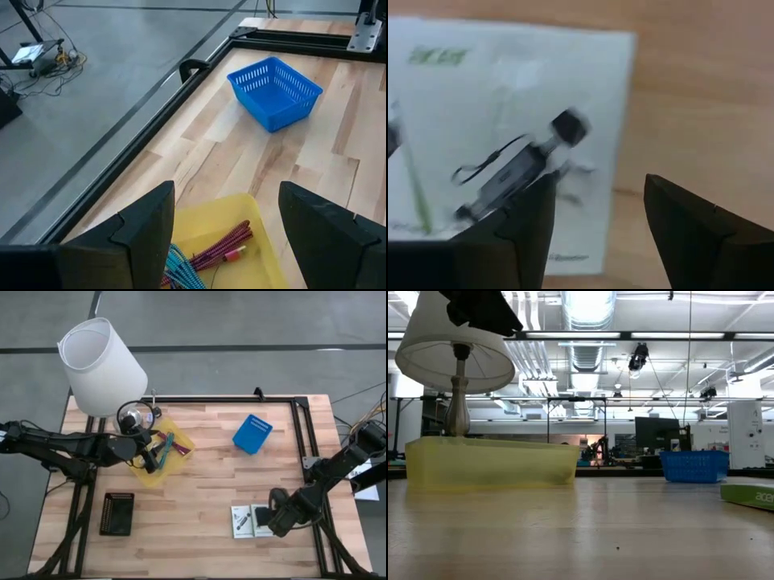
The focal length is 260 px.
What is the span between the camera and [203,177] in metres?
0.44

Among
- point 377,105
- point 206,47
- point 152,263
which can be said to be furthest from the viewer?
point 206,47

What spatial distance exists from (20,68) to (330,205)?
350.3 centimetres

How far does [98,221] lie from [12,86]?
295.9 centimetres

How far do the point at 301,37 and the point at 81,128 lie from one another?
184.0 centimetres

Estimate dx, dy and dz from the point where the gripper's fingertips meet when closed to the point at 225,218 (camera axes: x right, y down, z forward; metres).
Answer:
(0.030, 0.080, 0.244)

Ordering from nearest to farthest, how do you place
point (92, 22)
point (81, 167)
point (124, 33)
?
1. point (81, 167)
2. point (124, 33)
3. point (92, 22)

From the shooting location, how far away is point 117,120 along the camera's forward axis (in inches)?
80.34

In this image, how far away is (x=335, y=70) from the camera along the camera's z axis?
0.55 metres

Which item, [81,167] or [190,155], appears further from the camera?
[81,167]

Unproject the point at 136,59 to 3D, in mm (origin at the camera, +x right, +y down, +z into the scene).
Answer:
(-575, -864, 2682)

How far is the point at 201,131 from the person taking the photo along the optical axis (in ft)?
1.68

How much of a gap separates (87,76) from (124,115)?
899 mm

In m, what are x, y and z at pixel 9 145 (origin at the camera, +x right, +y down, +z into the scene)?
(-1.460, 0.010, 2.117)

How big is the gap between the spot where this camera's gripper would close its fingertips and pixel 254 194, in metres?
0.30

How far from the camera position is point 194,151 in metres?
0.48

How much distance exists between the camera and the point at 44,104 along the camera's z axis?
244.2 cm

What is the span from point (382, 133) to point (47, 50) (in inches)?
134.14

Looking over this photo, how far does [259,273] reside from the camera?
0.32 metres

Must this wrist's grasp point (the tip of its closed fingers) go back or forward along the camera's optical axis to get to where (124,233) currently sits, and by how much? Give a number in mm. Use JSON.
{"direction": "back", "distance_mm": 46}

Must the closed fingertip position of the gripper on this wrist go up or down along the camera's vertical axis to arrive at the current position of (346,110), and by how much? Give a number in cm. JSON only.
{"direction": "up", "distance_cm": 8.3}

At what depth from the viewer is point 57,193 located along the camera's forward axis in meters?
1.65

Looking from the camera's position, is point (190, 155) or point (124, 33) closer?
point (190, 155)

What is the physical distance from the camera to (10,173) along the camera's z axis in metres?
1.88

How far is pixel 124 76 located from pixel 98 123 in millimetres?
645

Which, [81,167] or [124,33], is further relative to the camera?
[124,33]

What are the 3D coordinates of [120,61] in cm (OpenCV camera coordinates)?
(-75.2, -86.4, 273.8)
